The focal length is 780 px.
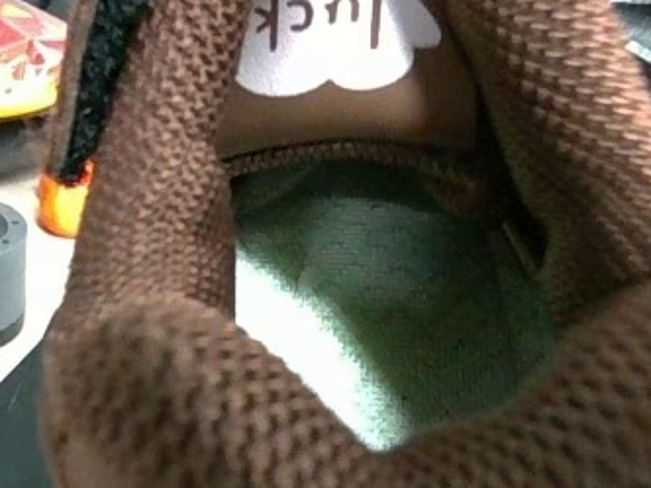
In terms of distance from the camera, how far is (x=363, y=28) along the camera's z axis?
0.230 ft

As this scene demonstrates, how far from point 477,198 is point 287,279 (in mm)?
22

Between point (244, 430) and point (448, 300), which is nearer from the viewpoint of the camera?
point (244, 430)

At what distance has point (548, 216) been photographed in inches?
2.53

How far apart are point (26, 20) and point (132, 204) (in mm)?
490

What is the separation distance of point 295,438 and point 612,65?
37mm

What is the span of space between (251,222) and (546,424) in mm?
42

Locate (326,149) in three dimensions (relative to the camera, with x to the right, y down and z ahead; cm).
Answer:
(0.0, -0.9, 7.6)

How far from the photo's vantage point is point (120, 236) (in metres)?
0.056

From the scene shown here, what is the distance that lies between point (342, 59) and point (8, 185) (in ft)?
1.636

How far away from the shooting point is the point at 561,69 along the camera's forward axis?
61 mm

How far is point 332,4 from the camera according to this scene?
0.229ft

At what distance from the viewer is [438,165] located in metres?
0.082

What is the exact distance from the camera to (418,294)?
0.083 metres

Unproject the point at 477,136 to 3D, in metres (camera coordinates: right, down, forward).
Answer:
(0.015, -0.011, 0.077)

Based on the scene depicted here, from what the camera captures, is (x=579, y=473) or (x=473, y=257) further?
(x=473, y=257)

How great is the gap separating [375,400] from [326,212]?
0.069 feet

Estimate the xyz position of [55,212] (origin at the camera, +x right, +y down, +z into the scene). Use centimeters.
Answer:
(-17.4, -2.0, 49.4)

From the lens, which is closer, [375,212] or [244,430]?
[244,430]

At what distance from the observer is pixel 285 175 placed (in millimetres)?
81

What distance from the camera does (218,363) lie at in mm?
51
